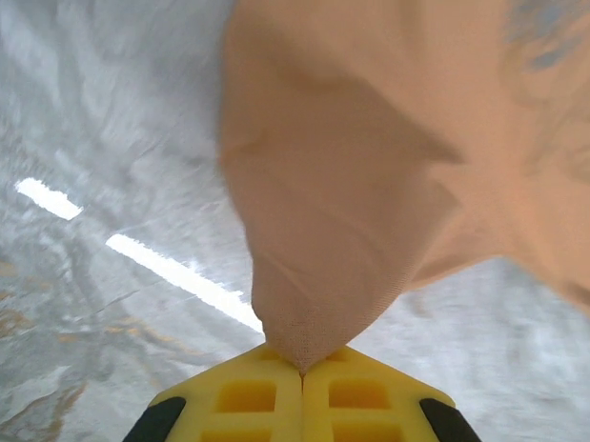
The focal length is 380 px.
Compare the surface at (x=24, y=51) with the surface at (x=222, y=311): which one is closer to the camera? The surface at (x=24, y=51)
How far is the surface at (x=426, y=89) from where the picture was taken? 17.2 centimetres
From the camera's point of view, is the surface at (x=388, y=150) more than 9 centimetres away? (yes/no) Yes
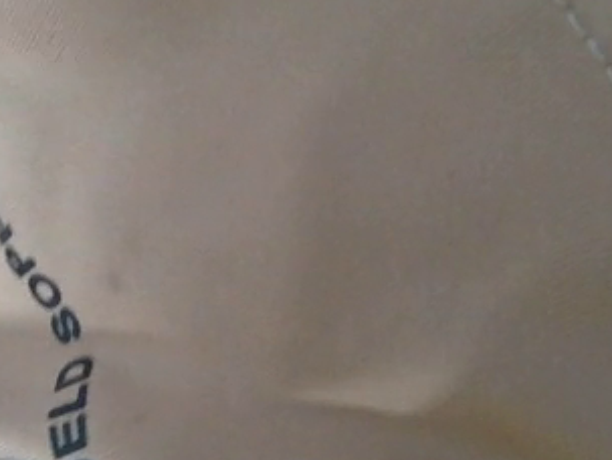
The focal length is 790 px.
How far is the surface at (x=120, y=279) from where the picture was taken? 10.8 centimetres
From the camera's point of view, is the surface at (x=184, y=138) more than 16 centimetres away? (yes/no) No
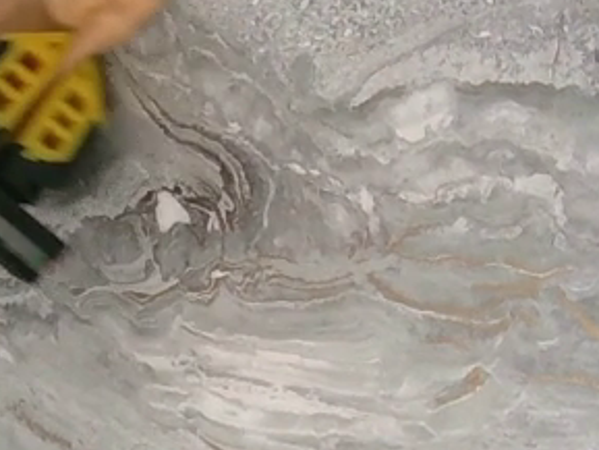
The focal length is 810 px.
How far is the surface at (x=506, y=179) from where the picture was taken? 25.6 centimetres
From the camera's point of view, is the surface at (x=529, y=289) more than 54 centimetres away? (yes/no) No
